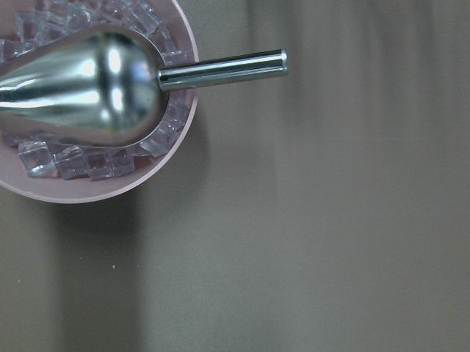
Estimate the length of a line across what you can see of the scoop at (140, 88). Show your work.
Physical size ~ 8.0 cm
Edge pixels: (134, 143), (147, 39)
Size in the image = sqrt((147 - 134)**2 + (143 - 39)**2) = 105 px
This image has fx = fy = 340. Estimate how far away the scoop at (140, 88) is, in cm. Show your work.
Distance = focal length * physical size / size in the image = 340 * 8.0 / 105 = 25.9 cm
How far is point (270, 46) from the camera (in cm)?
36.1
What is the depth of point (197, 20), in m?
0.355
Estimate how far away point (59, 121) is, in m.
0.258
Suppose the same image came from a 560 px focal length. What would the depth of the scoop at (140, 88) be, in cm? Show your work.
Distance = focal length * physical size / size in the image = 560 * 8.0 / 105 = 42.7 cm
